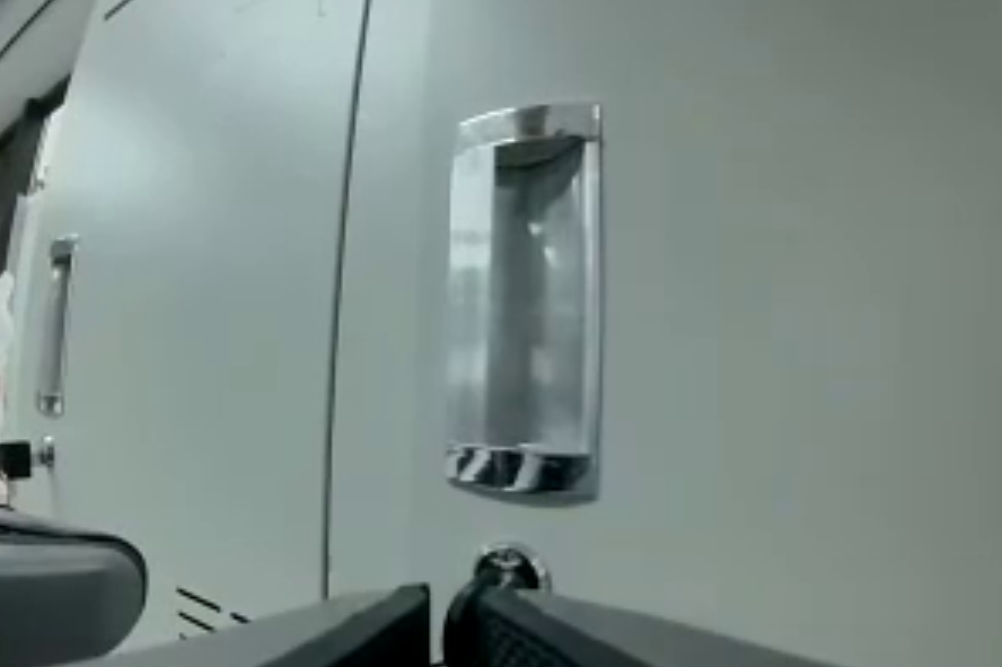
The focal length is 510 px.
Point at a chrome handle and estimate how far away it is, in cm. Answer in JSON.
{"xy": [526, 248], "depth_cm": 14.1}
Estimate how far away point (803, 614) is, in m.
0.101
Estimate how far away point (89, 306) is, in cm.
24.6
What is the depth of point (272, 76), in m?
0.196
